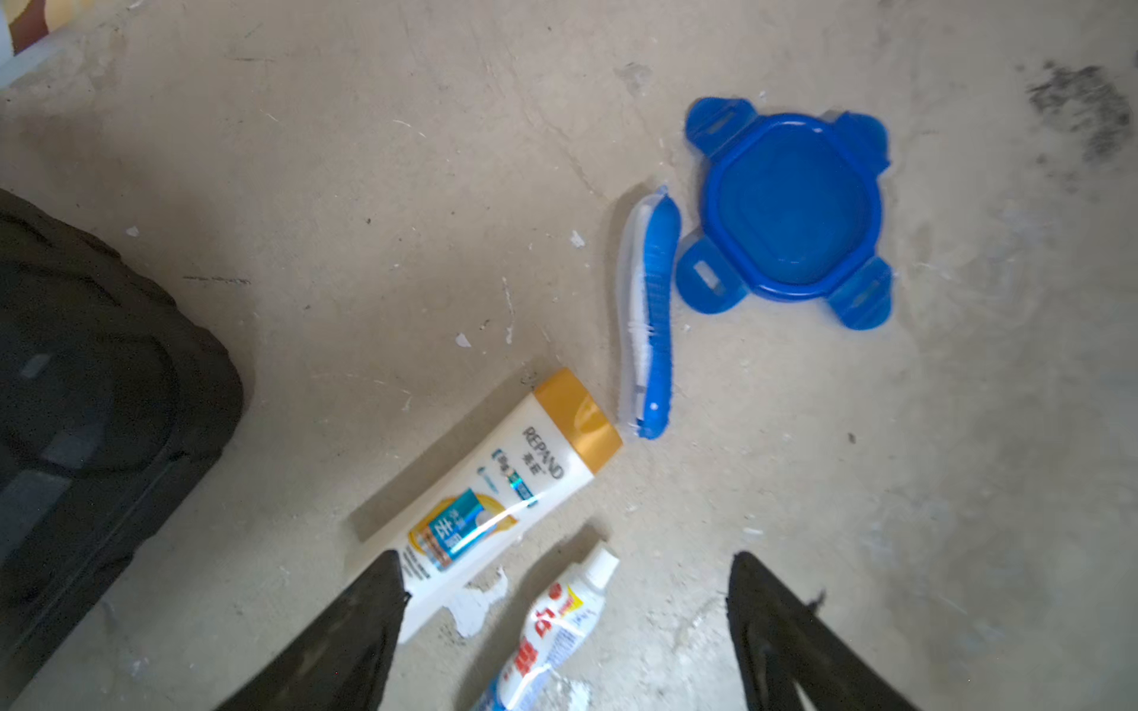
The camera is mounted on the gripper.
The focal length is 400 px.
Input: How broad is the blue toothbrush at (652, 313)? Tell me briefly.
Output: Probably around 2.5 centimetres.
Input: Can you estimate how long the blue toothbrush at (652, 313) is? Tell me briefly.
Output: Around 10.4 centimetres long.
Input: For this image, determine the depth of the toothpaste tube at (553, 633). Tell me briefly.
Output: Looks like 16.5 centimetres.
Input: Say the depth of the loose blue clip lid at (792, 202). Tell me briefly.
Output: Close to 19.3 centimetres.
